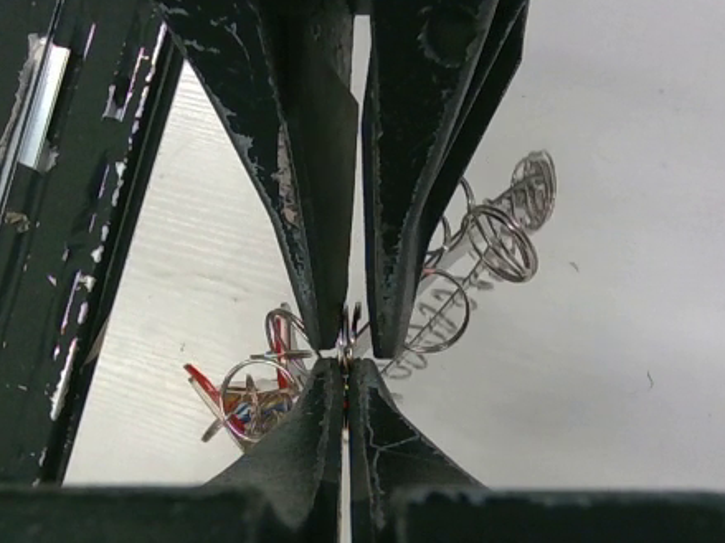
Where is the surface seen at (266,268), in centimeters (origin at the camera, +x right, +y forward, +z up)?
(-5.4, 36.4, 0.2)

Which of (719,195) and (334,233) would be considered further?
(719,195)

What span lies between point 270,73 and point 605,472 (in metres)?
0.340

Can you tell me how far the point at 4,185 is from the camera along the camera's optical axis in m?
0.356

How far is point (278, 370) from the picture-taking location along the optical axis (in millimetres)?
360

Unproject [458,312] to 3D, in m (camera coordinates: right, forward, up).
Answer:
(0.055, 0.367, -0.024)

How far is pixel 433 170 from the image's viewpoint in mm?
112

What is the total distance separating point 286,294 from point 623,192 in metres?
0.203

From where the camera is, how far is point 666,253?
37.4 cm

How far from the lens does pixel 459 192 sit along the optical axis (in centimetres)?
37.1

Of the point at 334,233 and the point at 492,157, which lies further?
the point at 492,157

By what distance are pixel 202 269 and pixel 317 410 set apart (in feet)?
0.884

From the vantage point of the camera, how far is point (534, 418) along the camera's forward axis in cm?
36.6

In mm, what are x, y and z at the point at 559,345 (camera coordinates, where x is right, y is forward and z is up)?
(113, 369, -43)

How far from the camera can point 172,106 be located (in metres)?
0.366

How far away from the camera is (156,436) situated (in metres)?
0.357

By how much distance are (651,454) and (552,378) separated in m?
0.073

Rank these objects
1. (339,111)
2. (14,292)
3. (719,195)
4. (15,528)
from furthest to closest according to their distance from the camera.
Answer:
(719,195) > (14,292) > (339,111) > (15,528)

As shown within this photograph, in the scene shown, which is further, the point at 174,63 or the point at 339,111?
the point at 174,63

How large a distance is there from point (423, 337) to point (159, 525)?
0.337 m

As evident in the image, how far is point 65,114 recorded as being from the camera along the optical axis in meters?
0.361

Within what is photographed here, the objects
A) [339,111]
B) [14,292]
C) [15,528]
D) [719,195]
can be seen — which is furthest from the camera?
[719,195]

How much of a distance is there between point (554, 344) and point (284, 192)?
0.285 metres
